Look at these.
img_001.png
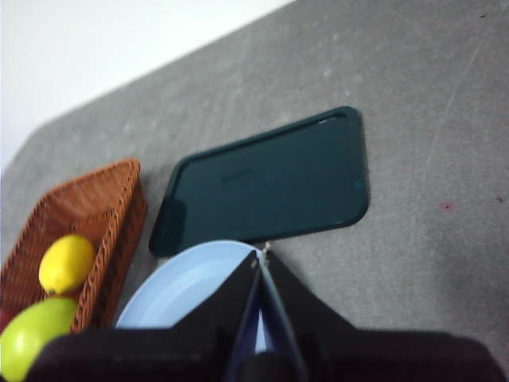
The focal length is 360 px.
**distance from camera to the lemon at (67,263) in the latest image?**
415 millimetres

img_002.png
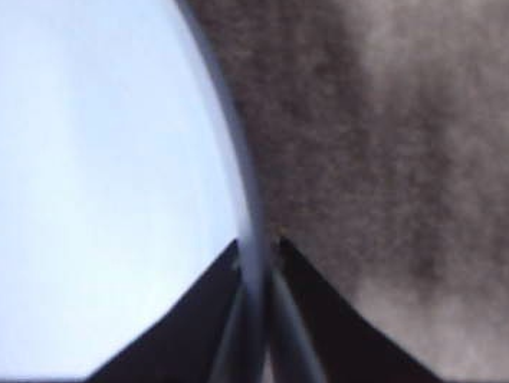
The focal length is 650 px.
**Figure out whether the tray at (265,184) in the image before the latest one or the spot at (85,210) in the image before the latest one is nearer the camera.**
the tray at (265,184) in the image before the latest one

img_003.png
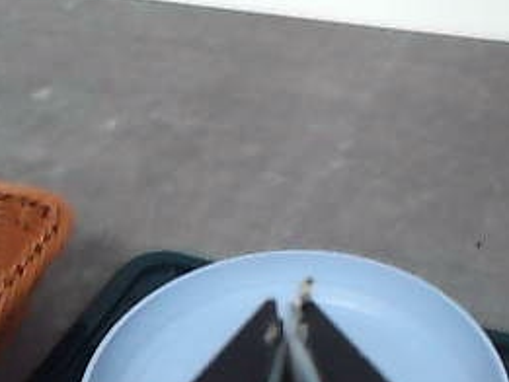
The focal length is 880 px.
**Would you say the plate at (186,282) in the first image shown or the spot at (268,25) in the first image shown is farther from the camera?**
the spot at (268,25) in the first image shown

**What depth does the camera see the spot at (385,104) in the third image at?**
680 millimetres

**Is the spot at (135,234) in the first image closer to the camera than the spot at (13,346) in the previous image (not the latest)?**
nope

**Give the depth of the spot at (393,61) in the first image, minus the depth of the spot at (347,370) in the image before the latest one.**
352 millimetres

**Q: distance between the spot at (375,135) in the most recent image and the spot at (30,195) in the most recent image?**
266 millimetres

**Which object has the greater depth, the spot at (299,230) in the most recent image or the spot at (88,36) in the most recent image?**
the spot at (88,36) in the most recent image

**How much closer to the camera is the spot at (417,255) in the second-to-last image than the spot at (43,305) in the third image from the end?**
226 millimetres

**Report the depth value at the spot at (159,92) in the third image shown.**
711 millimetres

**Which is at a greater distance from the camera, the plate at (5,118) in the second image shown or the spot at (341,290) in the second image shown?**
the plate at (5,118) in the second image shown

